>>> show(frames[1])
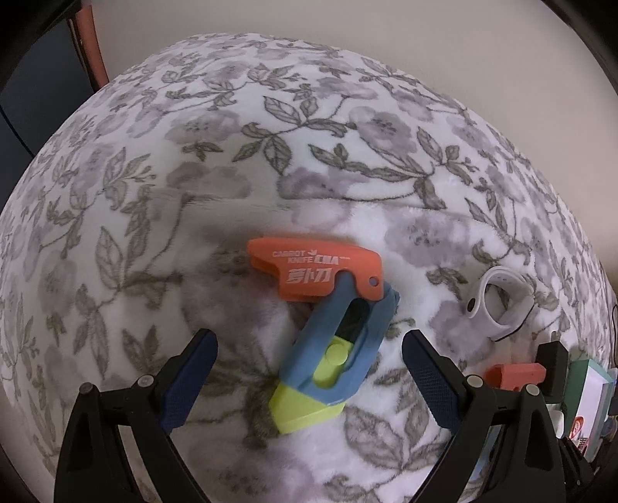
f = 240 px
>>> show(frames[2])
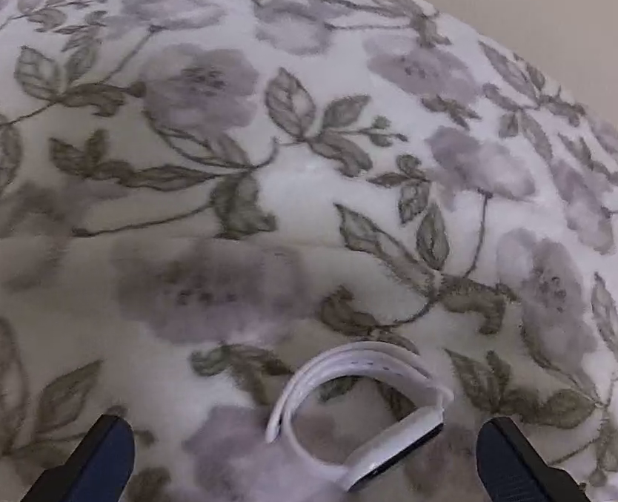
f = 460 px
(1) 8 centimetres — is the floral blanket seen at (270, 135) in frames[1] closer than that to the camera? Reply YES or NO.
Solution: NO.
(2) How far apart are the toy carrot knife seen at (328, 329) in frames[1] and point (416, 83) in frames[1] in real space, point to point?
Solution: The distance is about 35.4 centimetres.
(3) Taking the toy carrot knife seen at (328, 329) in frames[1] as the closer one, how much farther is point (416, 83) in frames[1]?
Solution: Depth difference is 13.0 centimetres.
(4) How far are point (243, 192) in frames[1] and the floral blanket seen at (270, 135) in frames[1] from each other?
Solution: Somewhere around 6.1 centimetres.
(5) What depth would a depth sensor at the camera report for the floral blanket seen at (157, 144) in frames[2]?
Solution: Maybe 20.2 centimetres.
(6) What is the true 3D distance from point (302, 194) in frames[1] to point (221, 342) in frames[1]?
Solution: About 10.5 centimetres.
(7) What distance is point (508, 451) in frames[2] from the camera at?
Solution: Roughly 9.0 centimetres from the viewpoint.
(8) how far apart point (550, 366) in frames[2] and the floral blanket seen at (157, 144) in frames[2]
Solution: Just about 21.3 centimetres.
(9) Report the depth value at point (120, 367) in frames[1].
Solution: It's roughly 10.3 centimetres from the lens.
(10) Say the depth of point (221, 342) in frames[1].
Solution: Roughly 11.7 centimetres.
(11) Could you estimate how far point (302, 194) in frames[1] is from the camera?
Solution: Close to 15.3 centimetres.
